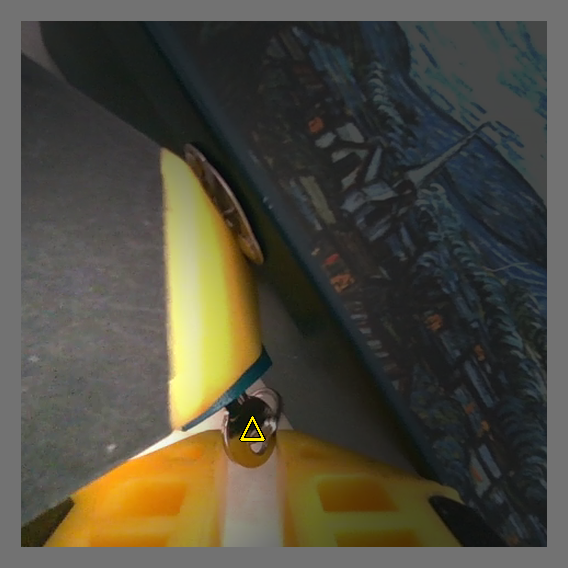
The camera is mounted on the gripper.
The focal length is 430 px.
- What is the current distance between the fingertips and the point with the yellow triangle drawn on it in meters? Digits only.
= 0.007
